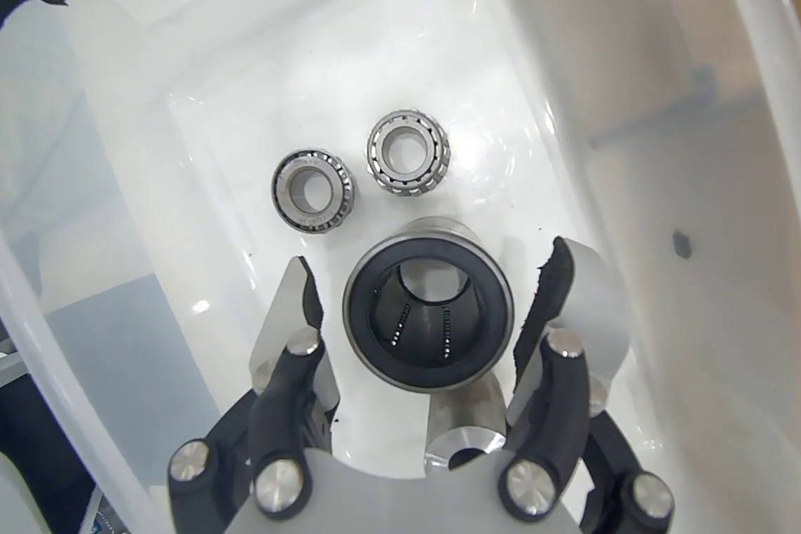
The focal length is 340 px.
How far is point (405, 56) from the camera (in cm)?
14.9
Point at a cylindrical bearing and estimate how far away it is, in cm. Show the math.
Pixel: (411, 125)
Edges: (408, 110), (408, 195)
Span in the image = 195 - 110 = 85 px
Physical span ≈ 3.6 cm
Distance from the camera = focal length * physical span / span in the image = 340 * 3.6 / 85 = 14.4 cm
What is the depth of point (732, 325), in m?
0.09
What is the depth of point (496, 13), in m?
0.14
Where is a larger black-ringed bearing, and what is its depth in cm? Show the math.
Pixel: (383, 263)
Edges: (370, 250), (486, 372)
Span in the image = sqrt((486 - 370)^2 + (372 - 250)^2) = 168 px
Physical span ≈ 5.0 cm
Distance from the camera = focal length * physical span / span in the image = 340 * 5.0 / 168 = 10.1 cm
